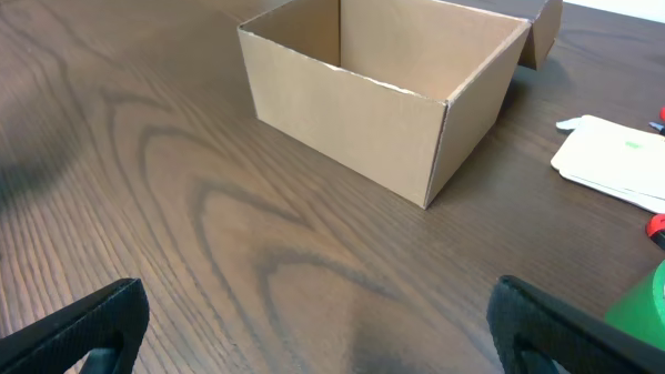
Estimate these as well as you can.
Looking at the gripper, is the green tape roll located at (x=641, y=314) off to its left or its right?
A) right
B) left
A) right
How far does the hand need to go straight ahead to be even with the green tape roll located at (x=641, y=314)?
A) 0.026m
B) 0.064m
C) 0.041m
B) 0.064m
